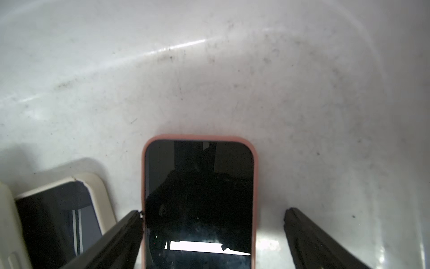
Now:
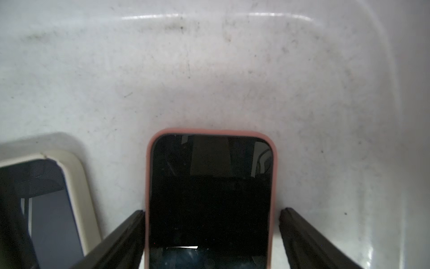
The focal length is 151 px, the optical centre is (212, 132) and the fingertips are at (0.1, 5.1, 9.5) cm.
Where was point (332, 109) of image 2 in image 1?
[323, 110]
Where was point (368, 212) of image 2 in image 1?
[378, 214]
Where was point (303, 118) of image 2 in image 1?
[293, 123]
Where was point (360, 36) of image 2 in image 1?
[341, 35]
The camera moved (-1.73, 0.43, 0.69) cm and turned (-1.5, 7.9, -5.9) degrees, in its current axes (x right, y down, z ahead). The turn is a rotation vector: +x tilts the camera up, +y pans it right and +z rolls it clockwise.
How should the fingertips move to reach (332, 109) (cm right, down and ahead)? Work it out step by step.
In image 1: (323, 110)
Lens distortion: small
Without the rotation = (323, 110) rotated by (1.5, -7.9, 5.9) degrees = (296, 118)
Shift in x = 296 − 332 = -36 px
Pixels from centre = 296 − 212 = 84 px
Depth = (focal length × move right − pixels from centre × move ahead) / shift = (151 × (-1.73) − 84 × 0.69) / (-36) = (-261.23 − 57.96) / (-36) = -319.19 / (-36) = 8.9 cm
Right of the camera ≈ 7.0 cm
Down from the camera ≈ -1.2 cm
From the fingertips = (right, down, depth) − fingertips = (7.0, -1.2, 8.9) − (0.1, 5.1, 9.5) = (6.9, -6.3, -0.6) cm
Would closing now pinch that exact spot? no
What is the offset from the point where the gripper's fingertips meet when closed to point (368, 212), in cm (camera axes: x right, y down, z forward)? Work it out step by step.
In image 1: (378, 214)
Lens distortion: small
Without the rotation = (378, 214) rotated by (1.5, -7.9, 5.9) degrees = (329, 213)
Shift in x = 329 − 368 = -39 px
Pixels from centre = 329 − 212 = 117 px
Depth = (focal length × move right − pixels from centre × move ahead) / shift = (151 × (-1.73) − 117 × 0.69) / (-39) = (-261.23 − 80.73) / (-39) = -341.96 / (-39) = 8.8 cm
Right of the camera ≈ 9.1 cm
Down from the camera ≈ 4.4 cm
From the fingertips = (right, down, depth) − fingertips = (9.1, 4.4, 8.8) − (0.1, 5.1, 9.5) = (9.0, -0.7, -0.7) cm
Would closing now pinch that exact spot? no
